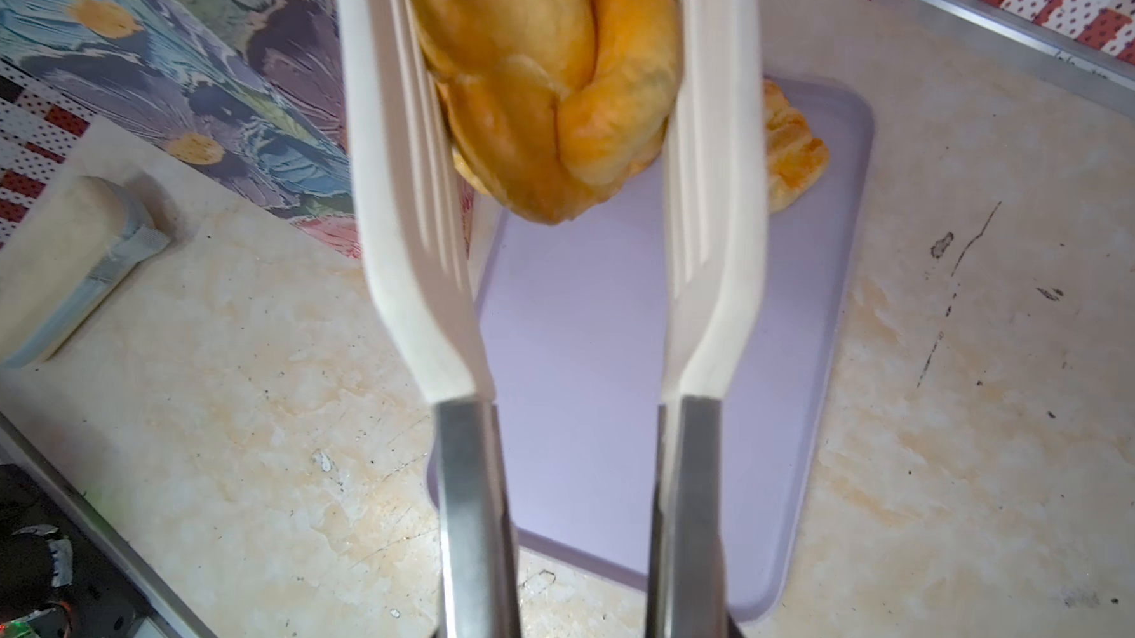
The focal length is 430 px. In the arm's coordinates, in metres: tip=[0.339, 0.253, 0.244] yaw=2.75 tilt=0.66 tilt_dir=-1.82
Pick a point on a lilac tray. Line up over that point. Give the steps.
Lilac tray: pixel (571, 304)
Going straight down, the gripper lands at: (609, 479)
Gap right in the picture ≈ -0.026 m
Gap up in the picture ≈ 0.126 m
Picture right, in the arm's axes = (cos(yaw), sin(yaw)) = (cos(2.75), sin(2.75)) = (-0.924, 0.382)
Picture up, in the arm's axes = (-sin(yaw), cos(yaw)) = (-0.382, -0.924)
Move = gap right * picture right + gap up * picture up = -0.026 * (-0.924, 0.382) + 0.126 * (-0.382, -0.924) = (-0.024, -0.126) m
Target = tip + move = (0.339, 0.253) + (-0.024, -0.126) = (0.315, 0.127) m
Distance to move = sqrt((-0.024)^2 + (-0.126)^2) = 0.128 m
Already lined up (within 0.02 m)? 0.128 >= 0.02, so no
